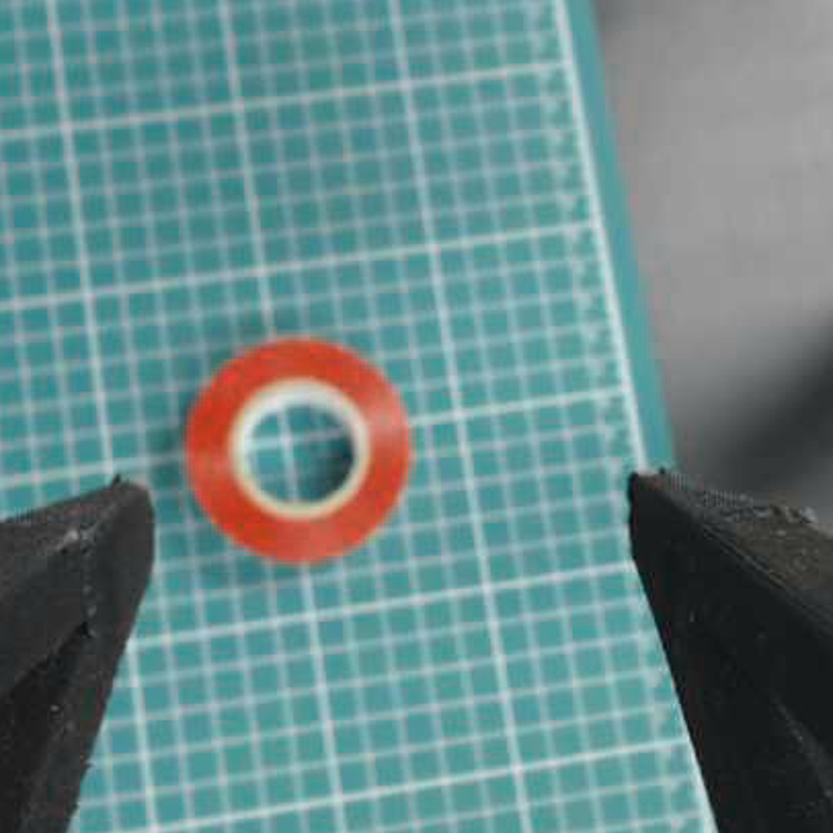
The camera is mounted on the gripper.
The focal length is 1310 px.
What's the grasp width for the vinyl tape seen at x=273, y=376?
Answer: It measures about 5.8 centimeters.
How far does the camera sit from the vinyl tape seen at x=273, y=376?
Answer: The vinyl tape seen at x=273, y=376 sits about 34.8 centimeters away.
